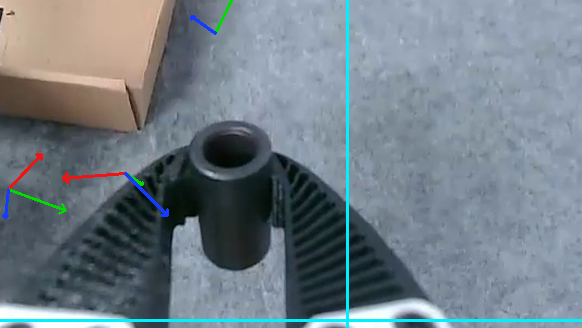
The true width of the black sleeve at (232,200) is 1.9 centimetres.
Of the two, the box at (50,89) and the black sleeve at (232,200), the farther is the box.
